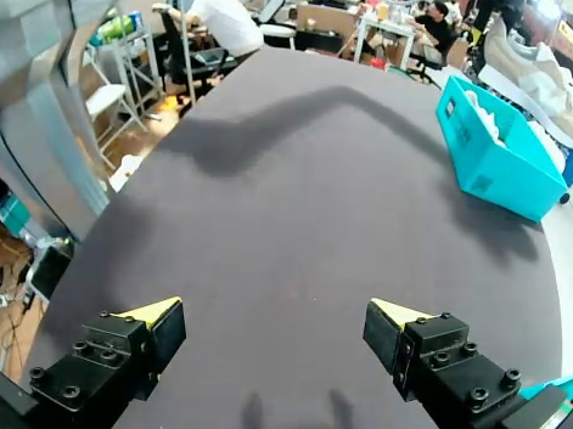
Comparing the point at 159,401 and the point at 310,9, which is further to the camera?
the point at 310,9

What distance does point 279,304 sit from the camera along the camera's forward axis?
0.310 metres

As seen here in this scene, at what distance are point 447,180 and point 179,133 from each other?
59.0 cm

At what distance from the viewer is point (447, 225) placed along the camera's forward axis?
40.4 cm

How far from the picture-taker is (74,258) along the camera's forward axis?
12.14 inches

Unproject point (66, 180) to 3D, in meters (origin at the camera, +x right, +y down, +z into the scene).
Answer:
(-0.578, -0.088, 0.486)

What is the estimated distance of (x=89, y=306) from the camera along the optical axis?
269 mm

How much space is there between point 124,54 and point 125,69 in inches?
5.81

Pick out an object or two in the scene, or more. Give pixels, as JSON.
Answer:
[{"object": "shoe", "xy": [533, 75]}]

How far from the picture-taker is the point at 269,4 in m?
2.404

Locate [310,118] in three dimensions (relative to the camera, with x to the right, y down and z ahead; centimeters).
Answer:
(5.7, -21.9, 55.6)

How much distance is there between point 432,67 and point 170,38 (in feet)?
9.079

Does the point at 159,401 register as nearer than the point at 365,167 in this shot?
Yes

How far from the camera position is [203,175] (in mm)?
428

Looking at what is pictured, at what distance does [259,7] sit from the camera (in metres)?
3.280

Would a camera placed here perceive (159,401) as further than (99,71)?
No

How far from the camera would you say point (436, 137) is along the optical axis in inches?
22.51

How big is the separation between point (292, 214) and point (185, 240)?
16.6 centimetres
